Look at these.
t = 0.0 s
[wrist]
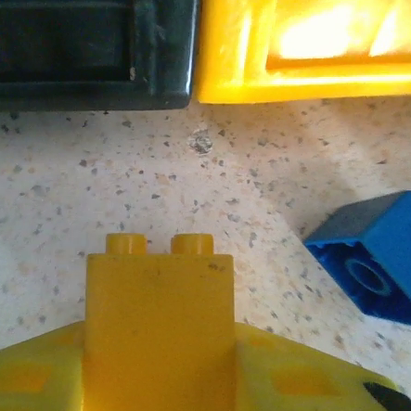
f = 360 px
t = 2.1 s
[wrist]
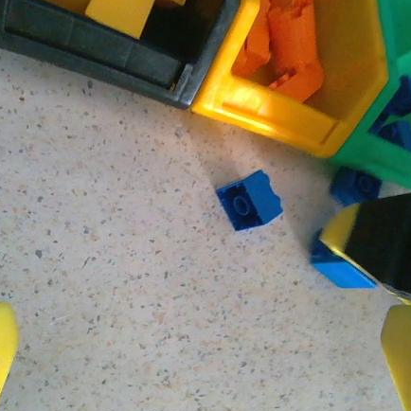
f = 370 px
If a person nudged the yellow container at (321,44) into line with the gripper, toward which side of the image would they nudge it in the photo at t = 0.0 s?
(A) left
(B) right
A

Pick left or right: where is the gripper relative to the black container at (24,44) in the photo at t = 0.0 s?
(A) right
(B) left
A

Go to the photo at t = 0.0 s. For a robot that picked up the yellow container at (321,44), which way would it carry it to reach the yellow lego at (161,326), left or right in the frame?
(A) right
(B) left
B

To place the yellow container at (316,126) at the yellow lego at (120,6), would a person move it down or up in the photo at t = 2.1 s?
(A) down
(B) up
B

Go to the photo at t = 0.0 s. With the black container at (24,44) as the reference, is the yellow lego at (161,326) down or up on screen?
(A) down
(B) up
A

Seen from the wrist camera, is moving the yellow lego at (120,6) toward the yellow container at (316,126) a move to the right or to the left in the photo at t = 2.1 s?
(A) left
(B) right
B

